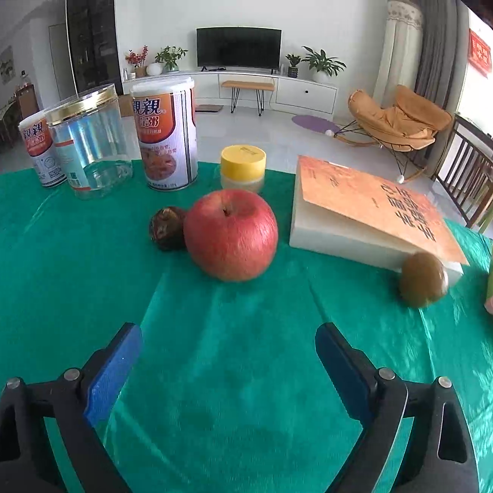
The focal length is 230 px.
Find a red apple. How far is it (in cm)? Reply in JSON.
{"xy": [231, 235], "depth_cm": 14.1}
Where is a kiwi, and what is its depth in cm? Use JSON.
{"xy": [423, 279], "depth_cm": 13.6}
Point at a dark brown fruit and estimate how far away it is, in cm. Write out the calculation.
Location: (167, 228)
Edge pixels: (167, 206), (167, 251)
Apparent size = 251 - 206 = 45 px
Real size ≈ 3.8 cm
Distance from the camera = focal length * real size / apparent size = 230 * 3.8 / 45 = 19.4 cm
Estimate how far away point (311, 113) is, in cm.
194.9
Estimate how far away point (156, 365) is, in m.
0.14
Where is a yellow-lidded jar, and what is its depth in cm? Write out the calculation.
Location: (243, 167)
Edge pixels: (220, 164), (265, 170)
Apparent size = sqrt((265 - 220)^2 + (170 - 164)^2) = 45 px
Real size ≈ 4.4 cm
Distance from the camera = focal length * real size / apparent size = 230 * 4.4 / 45 = 22.5 cm
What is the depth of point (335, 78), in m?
1.61
